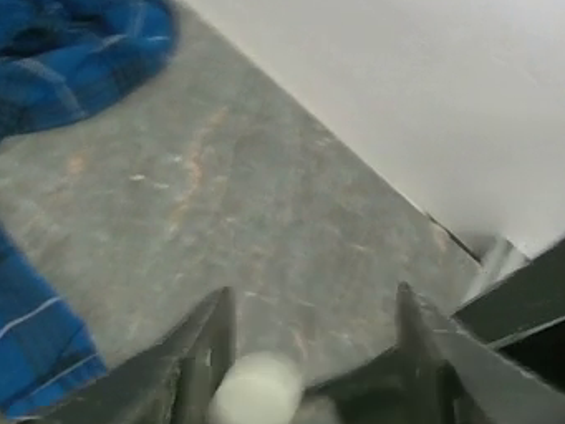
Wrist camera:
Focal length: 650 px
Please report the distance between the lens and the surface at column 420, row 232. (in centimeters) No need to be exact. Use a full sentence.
In camera coordinates, the surface at column 420, row 232 has a depth of 73 centimeters.
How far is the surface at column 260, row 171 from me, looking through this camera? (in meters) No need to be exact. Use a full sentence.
Relative to the camera, the surface at column 260, row 171 sits at a depth of 0.69 meters.
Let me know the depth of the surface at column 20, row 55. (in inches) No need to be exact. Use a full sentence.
Measured from the camera, the surface at column 20, row 55 is 24 inches away.
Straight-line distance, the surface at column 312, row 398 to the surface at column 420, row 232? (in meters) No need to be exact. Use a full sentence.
The distance of the surface at column 312, row 398 from the surface at column 420, row 232 is about 0.60 meters.
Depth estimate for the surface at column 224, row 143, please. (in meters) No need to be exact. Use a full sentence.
Seen from the camera, the surface at column 224, row 143 lies at a depth of 0.69 meters.
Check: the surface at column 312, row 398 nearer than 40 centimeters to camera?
yes
